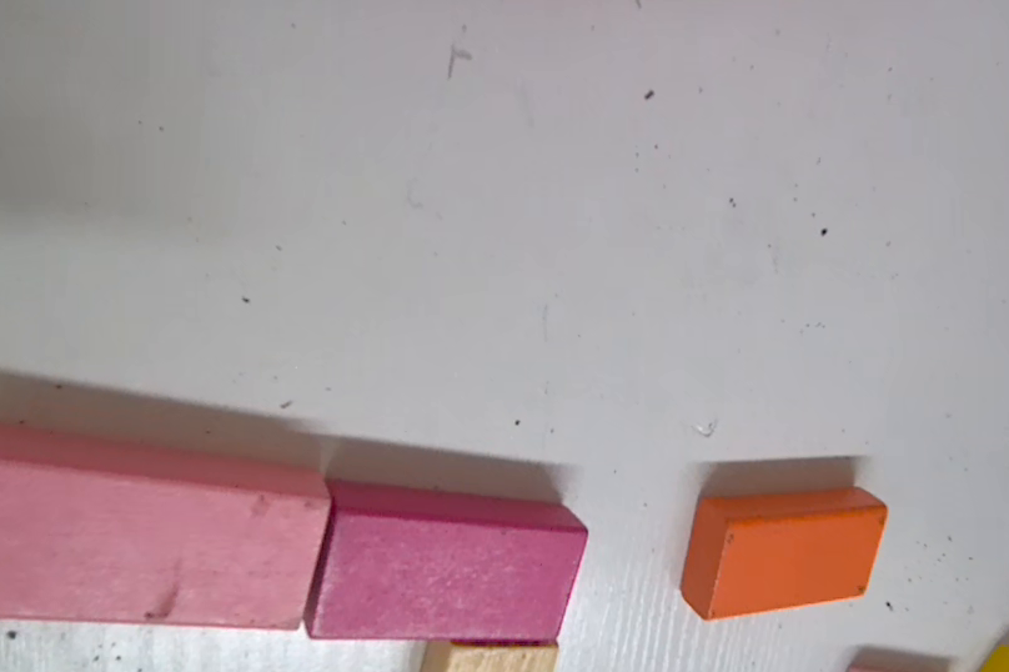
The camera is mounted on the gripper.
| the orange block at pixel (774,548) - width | 3 cm |
